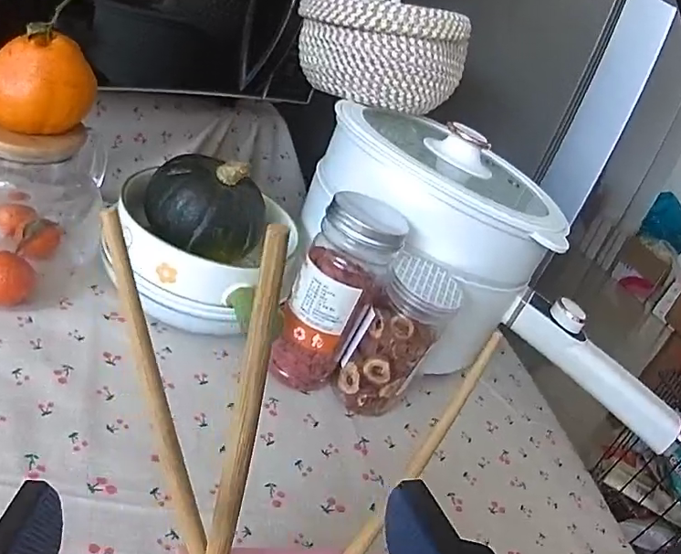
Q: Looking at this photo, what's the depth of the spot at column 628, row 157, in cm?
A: 75.4 centimeters.
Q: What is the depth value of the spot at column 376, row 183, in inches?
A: 17.1 inches.
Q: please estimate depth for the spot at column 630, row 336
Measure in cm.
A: 209.5 centimeters.
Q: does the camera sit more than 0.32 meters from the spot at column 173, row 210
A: Yes.
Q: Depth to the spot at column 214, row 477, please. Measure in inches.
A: 13.0 inches.
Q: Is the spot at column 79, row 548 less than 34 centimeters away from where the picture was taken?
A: Yes.
